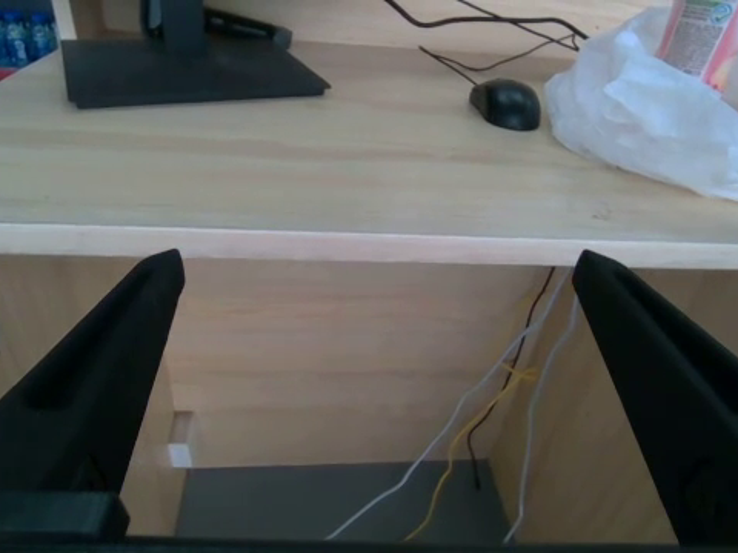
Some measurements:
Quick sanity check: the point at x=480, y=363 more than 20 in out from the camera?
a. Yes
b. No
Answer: a.
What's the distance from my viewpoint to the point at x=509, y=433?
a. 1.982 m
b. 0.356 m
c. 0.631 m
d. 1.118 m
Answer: d.
